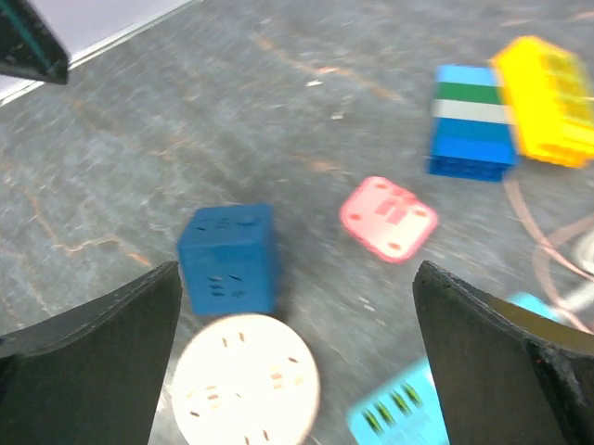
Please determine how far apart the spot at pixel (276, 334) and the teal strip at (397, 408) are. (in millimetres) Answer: 94mm
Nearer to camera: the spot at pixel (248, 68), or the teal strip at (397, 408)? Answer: the teal strip at (397, 408)
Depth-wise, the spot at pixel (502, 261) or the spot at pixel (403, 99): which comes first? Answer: the spot at pixel (502, 261)
